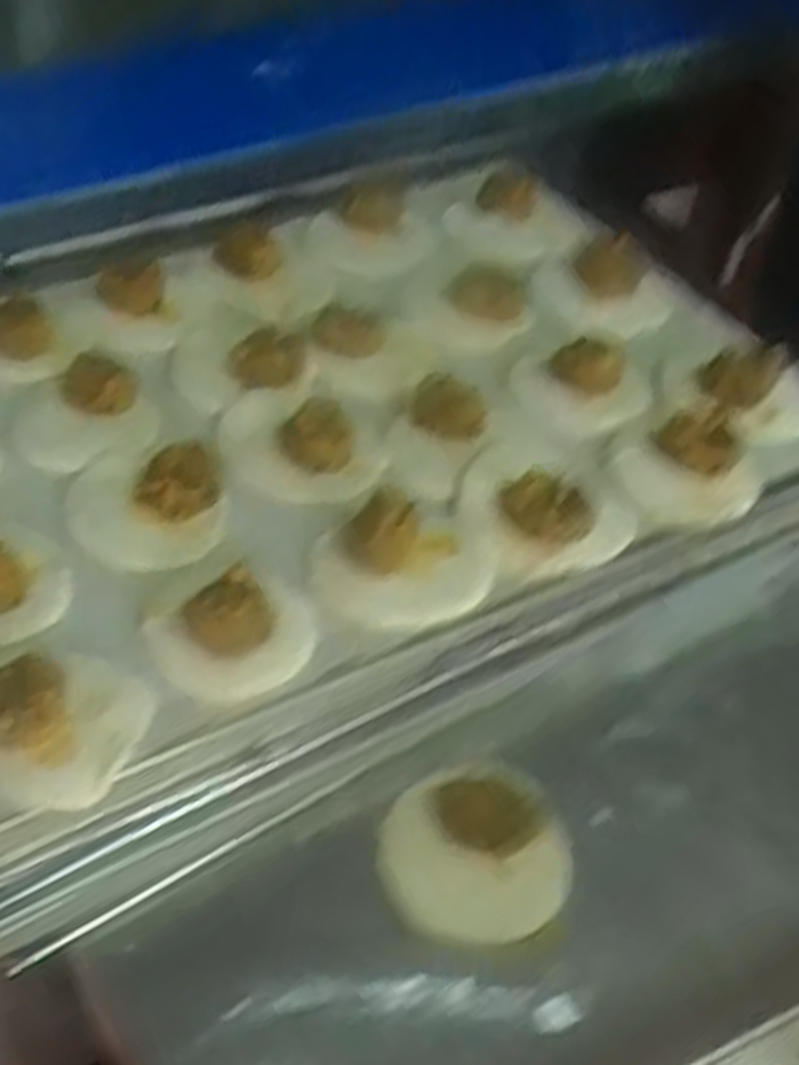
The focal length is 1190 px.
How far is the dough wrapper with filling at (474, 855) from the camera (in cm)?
54.6
